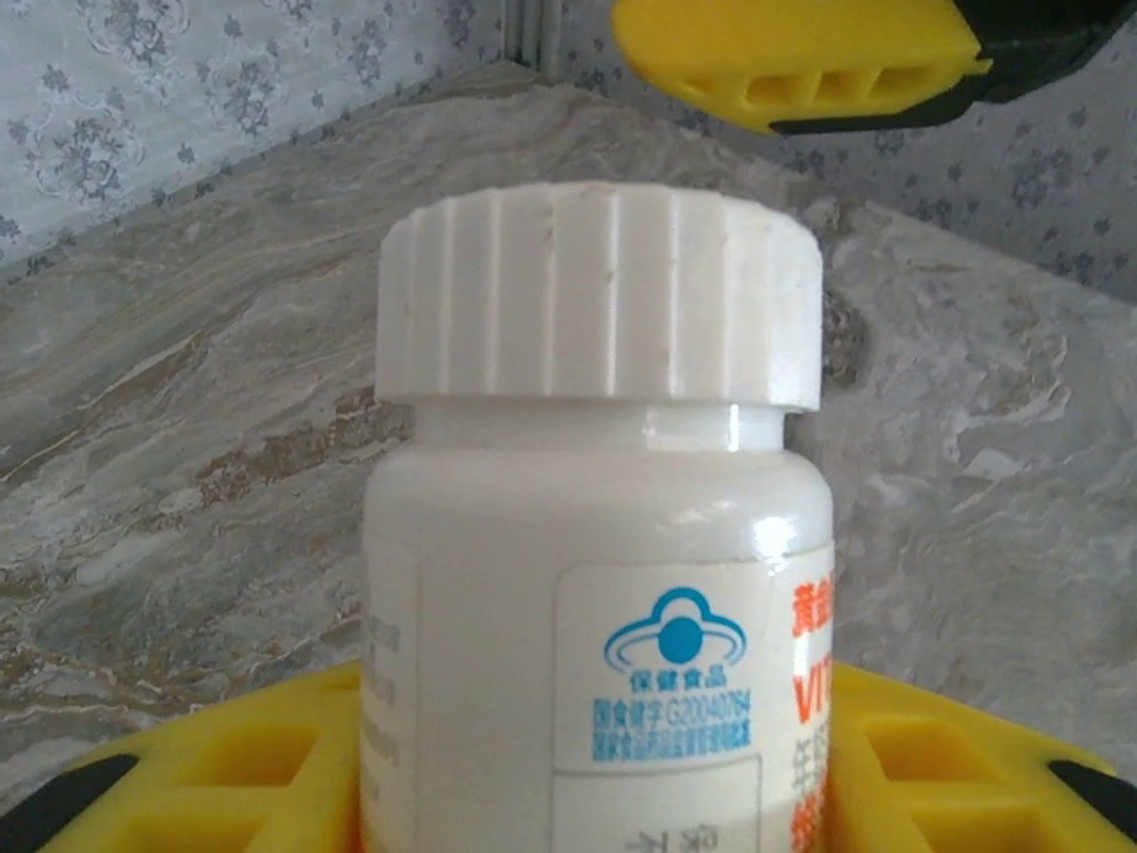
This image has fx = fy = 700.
open gripper how much for the ribbed white cap? (in mm) A rough figure will do. Digits only.

15

Along the viewing direction, how far away is the small white bottle? (in mm) A rough figure will do. Digits only.

48

Measure the ribbed white cap for me, longest side. (in mm) A rough figure will do. Digits only.

37

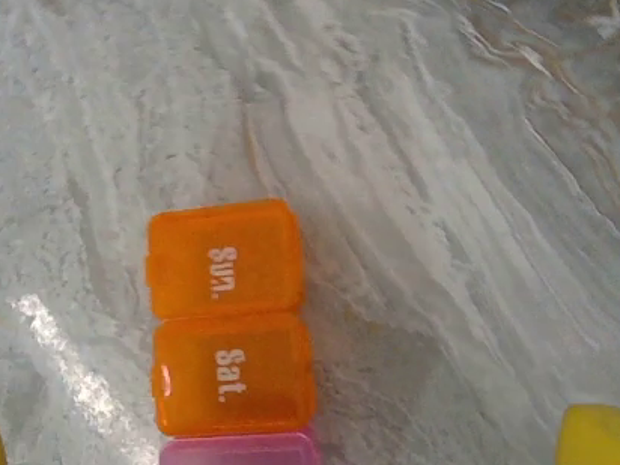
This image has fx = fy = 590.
open gripper how much for the pill box located at x=223, y=259? (in mm) A rough figure will do. Digits only.

28

Along the viewing direction, how far away is the pill box located at x=223, y=259? (in mm) A rough figure will do. Digits only.

151

Measure the pill box located at x=223, y=259 for me, longest side. (in mm) A rough figure will do. Digits only.

41

